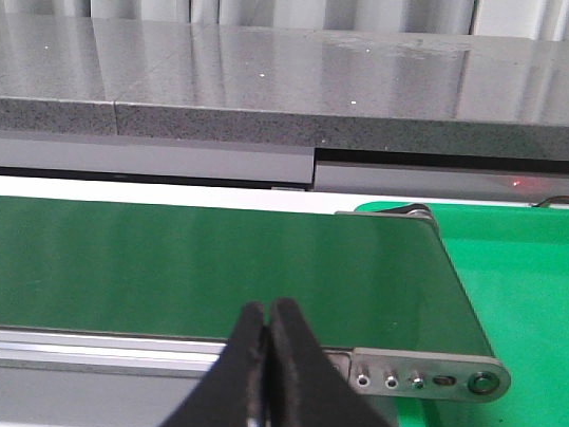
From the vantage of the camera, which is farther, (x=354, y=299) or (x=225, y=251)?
(x=225, y=251)

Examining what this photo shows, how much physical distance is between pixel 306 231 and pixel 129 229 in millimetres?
127

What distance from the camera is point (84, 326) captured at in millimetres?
279

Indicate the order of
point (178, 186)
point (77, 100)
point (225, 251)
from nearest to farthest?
point (225, 251) < point (77, 100) < point (178, 186)

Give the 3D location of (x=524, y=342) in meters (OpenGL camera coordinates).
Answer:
(0.172, -0.093, -0.385)

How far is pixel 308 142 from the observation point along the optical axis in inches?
22.16

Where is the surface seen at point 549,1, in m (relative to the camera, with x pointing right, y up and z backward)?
(0.524, 0.419, -1.044)

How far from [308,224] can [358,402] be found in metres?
0.31

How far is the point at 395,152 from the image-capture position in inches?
22.97

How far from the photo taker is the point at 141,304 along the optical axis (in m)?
0.30

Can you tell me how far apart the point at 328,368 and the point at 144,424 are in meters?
0.25

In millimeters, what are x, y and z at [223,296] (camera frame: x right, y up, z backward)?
(-36, -49, -307)

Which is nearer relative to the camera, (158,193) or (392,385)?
(392,385)

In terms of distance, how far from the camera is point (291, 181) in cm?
60.1

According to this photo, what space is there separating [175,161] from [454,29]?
0.77m

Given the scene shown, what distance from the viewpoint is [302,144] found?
1.852 feet

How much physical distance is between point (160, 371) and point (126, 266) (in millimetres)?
79

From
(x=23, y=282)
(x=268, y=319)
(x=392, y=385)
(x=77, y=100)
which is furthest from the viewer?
(x=77, y=100)

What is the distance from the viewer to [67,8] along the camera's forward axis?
1.07 meters

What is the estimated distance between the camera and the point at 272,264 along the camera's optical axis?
338 mm

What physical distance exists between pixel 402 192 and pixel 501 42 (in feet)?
1.90

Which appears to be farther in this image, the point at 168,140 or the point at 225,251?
the point at 168,140

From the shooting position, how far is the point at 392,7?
1060mm
